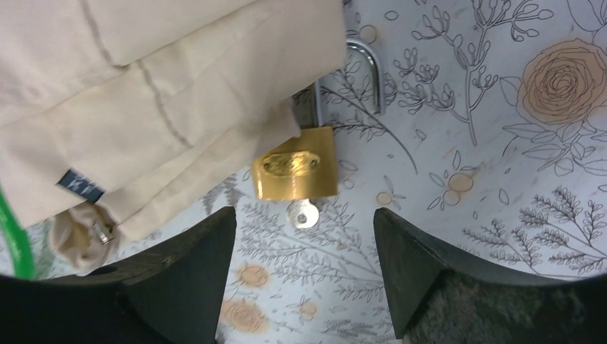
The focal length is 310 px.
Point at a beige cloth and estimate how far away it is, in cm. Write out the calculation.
Pixel: (170, 123)
Edge pixels: (155, 51), (206, 190)
Span in the image = √((206 - 155)² + (190 - 51)²) = 148 px
Physical span ≈ 7.5 cm
Distance from the camera = focal length × physical span / span in the image = 310 × 7.5 / 148 = 15.7 cm
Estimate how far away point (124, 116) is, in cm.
15.0
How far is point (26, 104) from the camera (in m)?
0.15
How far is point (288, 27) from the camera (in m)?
0.12
